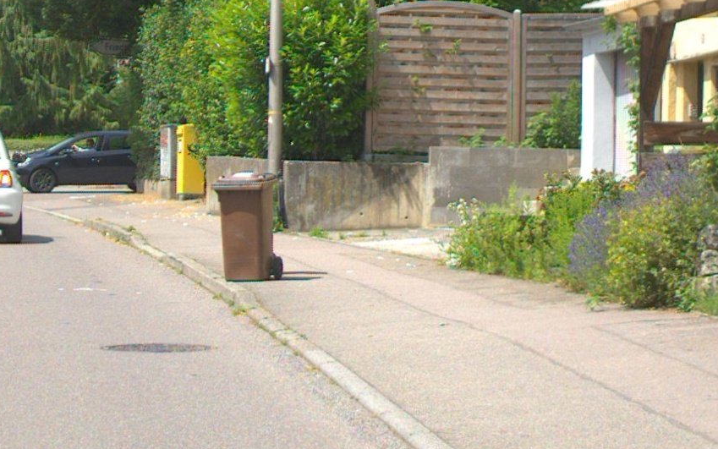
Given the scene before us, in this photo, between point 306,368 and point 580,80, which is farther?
point 580,80

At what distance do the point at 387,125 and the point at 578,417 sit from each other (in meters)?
23.3

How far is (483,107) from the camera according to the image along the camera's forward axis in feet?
122

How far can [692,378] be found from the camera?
15271 millimetres

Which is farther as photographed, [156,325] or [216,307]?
[216,307]

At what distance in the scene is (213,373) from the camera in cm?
1759

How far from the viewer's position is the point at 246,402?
51.4 feet

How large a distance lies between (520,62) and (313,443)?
2370 centimetres

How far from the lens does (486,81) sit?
37.1 meters

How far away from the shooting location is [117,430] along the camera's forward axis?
14252 mm

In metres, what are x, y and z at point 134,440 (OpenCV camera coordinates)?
(-1.06, 1.02, 13.78)

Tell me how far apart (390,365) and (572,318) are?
235cm

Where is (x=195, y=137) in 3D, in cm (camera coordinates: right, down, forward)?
(-291, -155, 5167)

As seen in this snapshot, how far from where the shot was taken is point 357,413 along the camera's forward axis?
49.9 ft

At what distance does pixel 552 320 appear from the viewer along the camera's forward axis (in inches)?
771

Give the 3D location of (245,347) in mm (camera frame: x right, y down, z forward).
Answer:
(-761, 824, 19455)

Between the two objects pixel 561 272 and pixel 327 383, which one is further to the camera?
pixel 561 272

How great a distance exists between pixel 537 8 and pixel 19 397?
90.5 ft

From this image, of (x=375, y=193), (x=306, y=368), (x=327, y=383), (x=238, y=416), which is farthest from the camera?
(x=375, y=193)

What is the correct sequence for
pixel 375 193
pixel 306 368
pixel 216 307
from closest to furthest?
pixel 306 368 < pixel 216 307 < pixel 375 193

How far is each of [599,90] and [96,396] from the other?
2180 centimetres

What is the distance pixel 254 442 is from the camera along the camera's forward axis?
1395cm

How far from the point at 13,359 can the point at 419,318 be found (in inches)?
131
